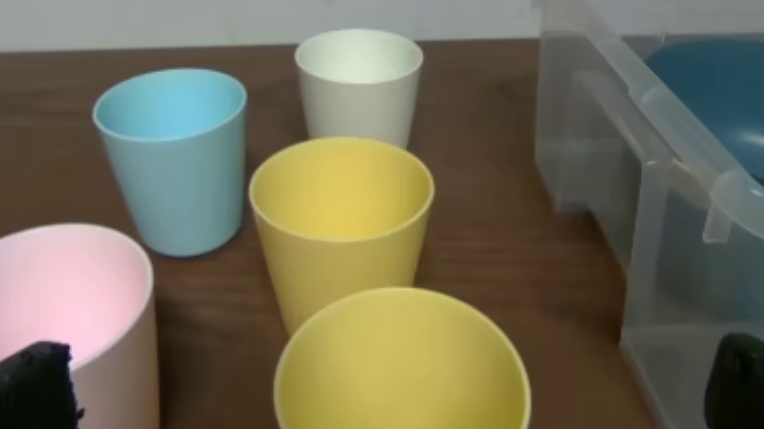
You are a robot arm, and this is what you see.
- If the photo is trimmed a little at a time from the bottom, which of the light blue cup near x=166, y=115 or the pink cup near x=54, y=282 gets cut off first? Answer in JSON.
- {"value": "the pink cup"}
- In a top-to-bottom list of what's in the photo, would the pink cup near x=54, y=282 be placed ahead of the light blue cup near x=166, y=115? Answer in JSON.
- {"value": "no"}
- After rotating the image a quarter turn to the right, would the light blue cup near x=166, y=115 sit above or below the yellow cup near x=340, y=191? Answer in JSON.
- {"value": "above"}
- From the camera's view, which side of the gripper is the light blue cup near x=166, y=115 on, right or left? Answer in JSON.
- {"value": "left"}
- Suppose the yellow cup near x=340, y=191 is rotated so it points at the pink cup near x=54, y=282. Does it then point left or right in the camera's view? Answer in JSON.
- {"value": "left"}
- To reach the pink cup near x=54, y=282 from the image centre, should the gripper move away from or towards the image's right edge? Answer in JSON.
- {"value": "away from"}
